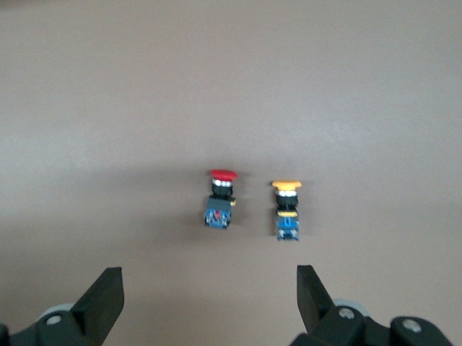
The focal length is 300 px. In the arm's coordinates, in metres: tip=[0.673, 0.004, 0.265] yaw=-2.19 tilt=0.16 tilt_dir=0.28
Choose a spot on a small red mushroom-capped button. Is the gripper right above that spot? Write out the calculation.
Small red mushroom-capped button: pixel (226, 175)
Where the gripper would land: (243, 201)
Offset right in the image ≈ -0.021 m
Offset up in the image ≈ 0.039 m
Image right, in the arm's axes = (cos(yaw), sin(yaw)) = (cos(-2.19), sin(-2.19)) = (-0.580, -0.814)
Image up, in the arm's axes = (-sin(yaw), cos(yaw)) = (0.814, -0.580)
Move = offset right × image right + offset up × image up = -0.021 × (-0.580, -0.814) + 0.039 × (0.814, -0.580) = (0.044, -0.006) m
New position = tip + move = (0.673, 0.004) + (0.044, -0.006) = (0.717, -0.002) m
Length of the move = √(0.044² + (-0.006)²) = 0.044 m
Lined up (within 0.02 m)? 0.044 ≥ 0.02, so no
